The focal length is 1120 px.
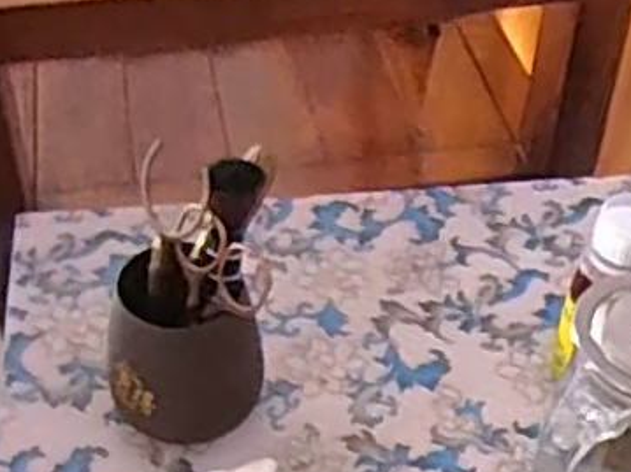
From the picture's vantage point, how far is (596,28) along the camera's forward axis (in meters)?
0.828

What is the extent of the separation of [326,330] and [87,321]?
5.45 inches

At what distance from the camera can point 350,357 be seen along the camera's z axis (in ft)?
2.057

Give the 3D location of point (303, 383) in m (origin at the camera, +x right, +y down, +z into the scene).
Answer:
(-0.007, 0.081, 0.611)

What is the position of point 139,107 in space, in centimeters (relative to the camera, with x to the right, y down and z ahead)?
(-16.1, -11.7, 102.8)

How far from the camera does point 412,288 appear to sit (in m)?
0.671

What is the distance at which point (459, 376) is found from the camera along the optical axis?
0.618 m

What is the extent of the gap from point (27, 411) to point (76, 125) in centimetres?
46.1

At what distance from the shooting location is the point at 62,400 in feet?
1.959

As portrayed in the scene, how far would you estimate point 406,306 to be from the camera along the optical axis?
0.659 m

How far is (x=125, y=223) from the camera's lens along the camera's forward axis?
713mm

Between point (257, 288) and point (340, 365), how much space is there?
7.9cm

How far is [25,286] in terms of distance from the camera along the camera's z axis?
2.185ft

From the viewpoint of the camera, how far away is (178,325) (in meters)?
0.537

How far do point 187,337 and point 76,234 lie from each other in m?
0.192

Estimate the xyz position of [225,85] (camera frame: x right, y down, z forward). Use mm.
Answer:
(-84, -140, 1047)

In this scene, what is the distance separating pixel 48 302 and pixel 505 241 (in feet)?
0.926
